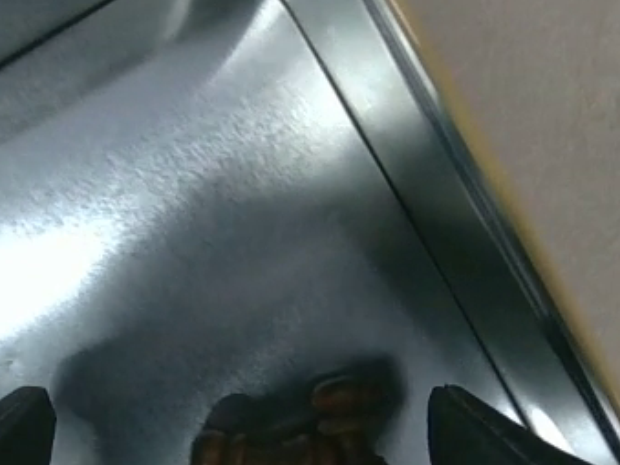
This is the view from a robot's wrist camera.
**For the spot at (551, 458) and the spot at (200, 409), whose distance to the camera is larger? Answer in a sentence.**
The spot at (200, 409) is further.

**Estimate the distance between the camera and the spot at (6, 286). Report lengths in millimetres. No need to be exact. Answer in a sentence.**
It's roughly 153 mm from the lens.

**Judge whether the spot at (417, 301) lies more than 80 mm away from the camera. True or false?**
true

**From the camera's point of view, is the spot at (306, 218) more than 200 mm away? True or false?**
false

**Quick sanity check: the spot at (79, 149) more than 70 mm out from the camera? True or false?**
true

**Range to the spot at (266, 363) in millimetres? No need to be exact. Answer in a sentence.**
I'd estimate 161 mm.

